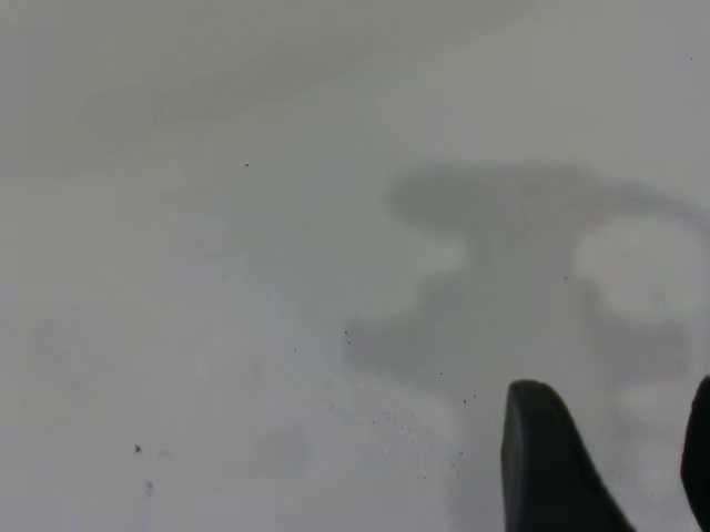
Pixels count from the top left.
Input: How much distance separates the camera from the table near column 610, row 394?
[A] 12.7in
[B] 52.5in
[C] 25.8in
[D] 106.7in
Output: [A]
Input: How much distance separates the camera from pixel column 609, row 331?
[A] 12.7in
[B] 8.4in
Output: [A]
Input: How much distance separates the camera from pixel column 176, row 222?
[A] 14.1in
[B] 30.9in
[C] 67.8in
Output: [A]
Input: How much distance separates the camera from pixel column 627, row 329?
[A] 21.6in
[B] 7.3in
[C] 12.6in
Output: [C]
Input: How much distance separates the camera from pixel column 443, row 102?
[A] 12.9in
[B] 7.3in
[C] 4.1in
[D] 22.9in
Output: [A]
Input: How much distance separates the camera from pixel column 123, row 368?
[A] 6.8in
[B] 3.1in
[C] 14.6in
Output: [C]
